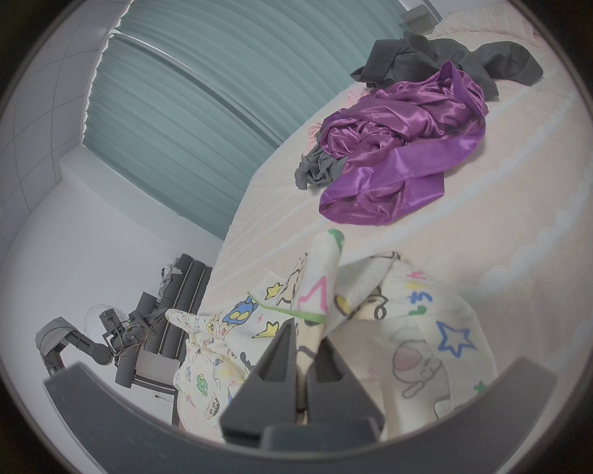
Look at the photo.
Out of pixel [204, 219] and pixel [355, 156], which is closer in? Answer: Pixel [355, 156].
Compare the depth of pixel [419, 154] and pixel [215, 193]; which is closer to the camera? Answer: Pixel [419, 154].
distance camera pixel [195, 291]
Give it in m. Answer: 1.63 metres.
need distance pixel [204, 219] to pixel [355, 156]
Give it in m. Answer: 2.25 metres.
